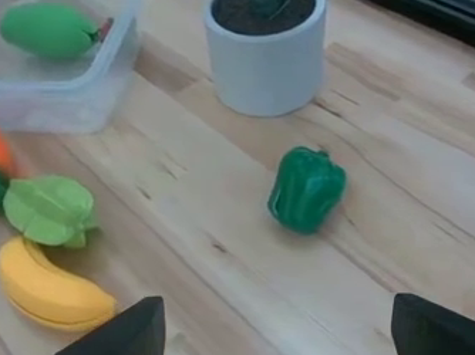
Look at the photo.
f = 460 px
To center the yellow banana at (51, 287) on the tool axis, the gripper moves 12.5 cm left and 7.6 cm down.
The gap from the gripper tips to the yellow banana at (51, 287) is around 21.5 cm.
